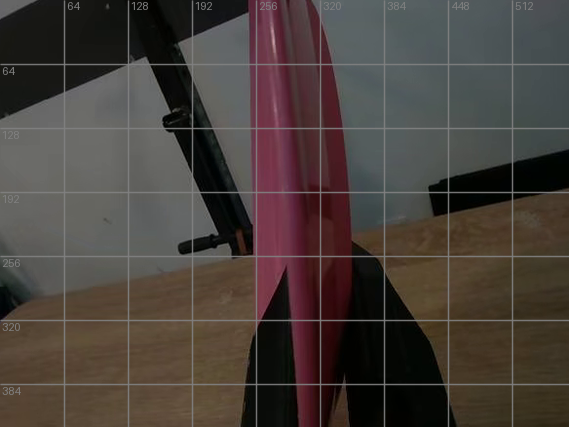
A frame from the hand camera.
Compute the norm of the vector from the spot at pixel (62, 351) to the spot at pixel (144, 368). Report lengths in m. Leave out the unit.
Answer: 0.147
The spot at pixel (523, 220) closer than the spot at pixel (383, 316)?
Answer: No
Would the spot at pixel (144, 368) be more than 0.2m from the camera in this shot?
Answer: Yes
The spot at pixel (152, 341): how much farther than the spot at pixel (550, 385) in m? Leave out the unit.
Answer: 0.174
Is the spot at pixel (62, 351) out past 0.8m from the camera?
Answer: No
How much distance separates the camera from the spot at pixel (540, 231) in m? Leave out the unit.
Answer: 0.330
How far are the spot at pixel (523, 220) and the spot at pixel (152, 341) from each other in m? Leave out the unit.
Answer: 0.365
